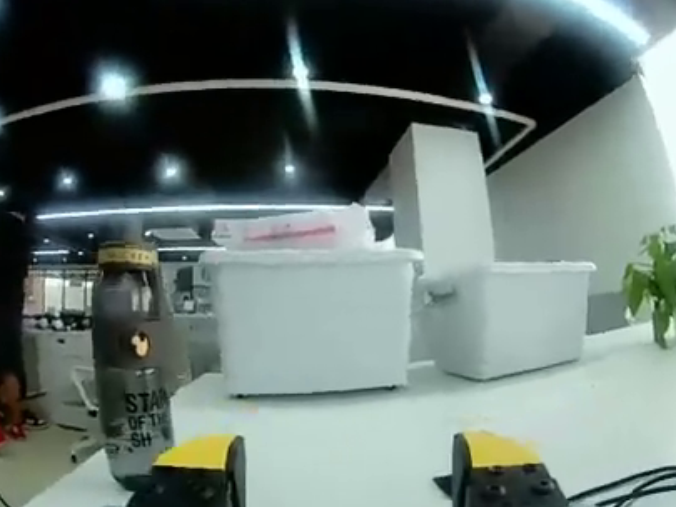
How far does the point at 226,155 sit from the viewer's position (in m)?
4.030

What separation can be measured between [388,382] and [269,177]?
4.316 meters

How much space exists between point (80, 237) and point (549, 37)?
21.061ft

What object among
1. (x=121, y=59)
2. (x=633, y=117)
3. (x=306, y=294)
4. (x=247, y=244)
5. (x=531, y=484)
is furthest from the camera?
(x=121, y=59)

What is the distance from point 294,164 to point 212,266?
3938 millimetres

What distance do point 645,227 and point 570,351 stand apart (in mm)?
2232

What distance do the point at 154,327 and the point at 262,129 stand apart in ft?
12.060

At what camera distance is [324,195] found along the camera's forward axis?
522.2 cm

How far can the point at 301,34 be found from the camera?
2.307 m

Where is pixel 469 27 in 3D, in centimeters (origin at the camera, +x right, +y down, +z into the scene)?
(98.7, -174.6, 215.0)

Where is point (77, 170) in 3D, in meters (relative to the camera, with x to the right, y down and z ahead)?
(-3.499, -1.136, 3.674)

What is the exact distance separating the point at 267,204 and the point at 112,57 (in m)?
3.322

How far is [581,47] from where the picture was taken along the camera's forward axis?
2.017 metres

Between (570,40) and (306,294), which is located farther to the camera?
(570,40)

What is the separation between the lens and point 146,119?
3103 millimetres

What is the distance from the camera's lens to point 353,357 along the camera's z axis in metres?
0.644

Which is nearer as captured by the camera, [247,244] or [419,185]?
[247,244]

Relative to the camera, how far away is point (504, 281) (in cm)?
64.8

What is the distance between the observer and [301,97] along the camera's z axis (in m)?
3.134

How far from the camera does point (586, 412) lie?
13.64 inches

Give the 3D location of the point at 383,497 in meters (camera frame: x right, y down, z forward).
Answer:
(0.036, 0.203, 0.239)

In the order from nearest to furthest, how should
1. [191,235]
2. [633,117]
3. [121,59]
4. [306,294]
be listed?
[306,294] < [633,117] < [121,59] < [191,235]

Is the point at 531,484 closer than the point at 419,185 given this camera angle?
Yes
